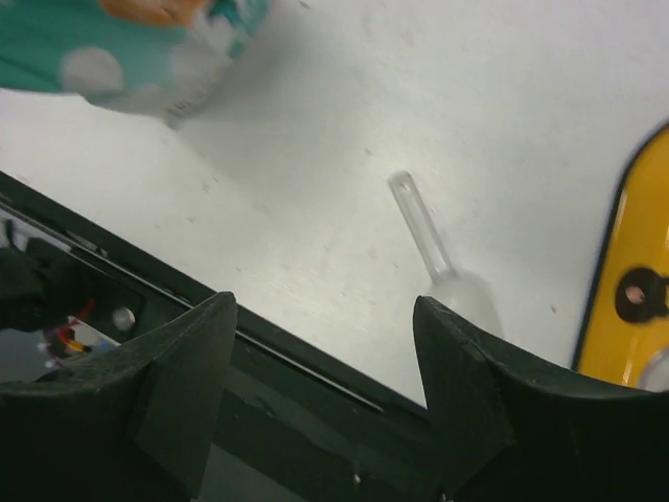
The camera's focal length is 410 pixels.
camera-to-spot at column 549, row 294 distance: 41 cm.
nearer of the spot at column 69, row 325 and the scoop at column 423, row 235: The scoop at column 423, row 235.
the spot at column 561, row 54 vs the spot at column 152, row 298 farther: The spot at column 152, row 298.
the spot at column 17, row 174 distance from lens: 57 cm.
